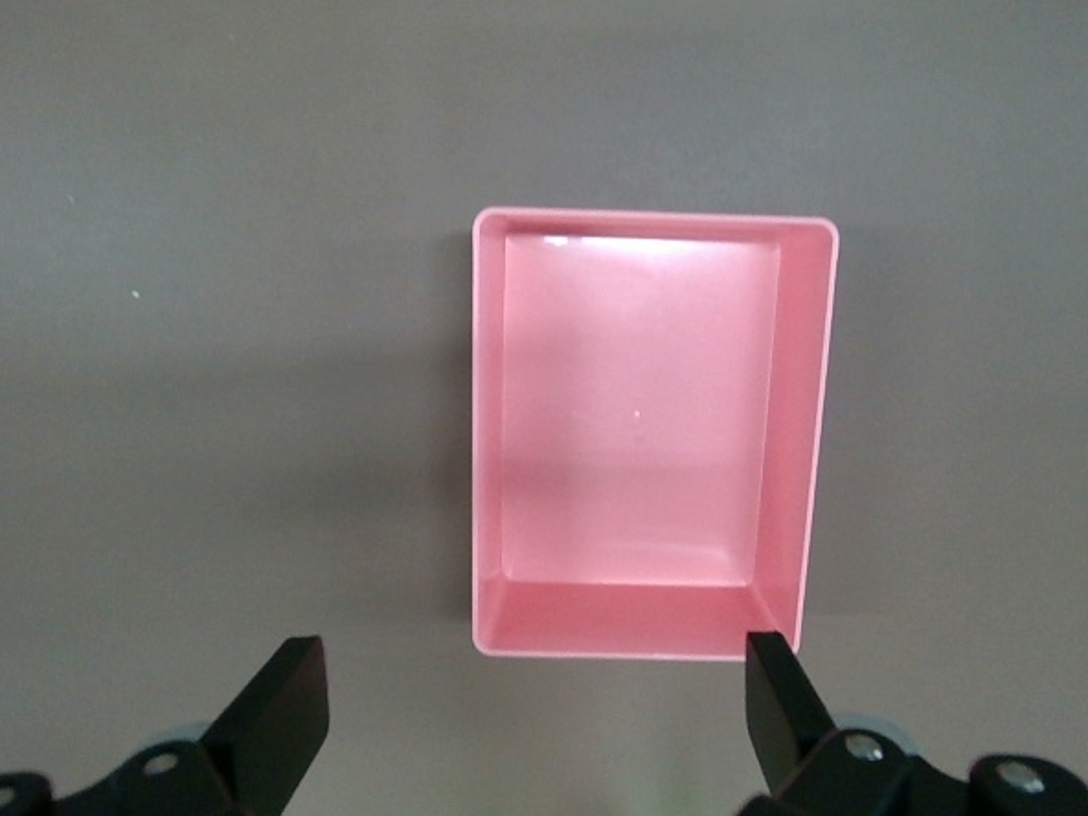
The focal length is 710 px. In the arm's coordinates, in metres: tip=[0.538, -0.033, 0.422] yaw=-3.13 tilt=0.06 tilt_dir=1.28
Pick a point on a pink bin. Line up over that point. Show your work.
Pink bin: at (649, 346)
Where the gripper would land: (574, 369)
Gap right in the image ~ 0.061 m
Gap up in the image ~ 0.018 m
Image right, in the arm's axes = (cos(yaw), sin(yaw)) = (cos(-3.13), sin(-3.13)) = (-1.000, -0.012)
Image up, in the arm's axes = (-sin(yaw), cos(yaw)) = (0.012, -1.000)
Move = gap right * image right + gap up * image up = 0.061 * (-1.000, -0.012) + 0.018 * (0.012, -1.000) = (-0.061, -0.019) m
Goal = tip + move = (0.538, -0.033) + (-0.061, -0.019) = (0.477, -0.052) m
Distance to move = sqrt((-0.061)**2 + (-0.019)**2) = 0.064 m
Lined up before moving (within 0.02 m)? 0.064 >= 0.02, so no
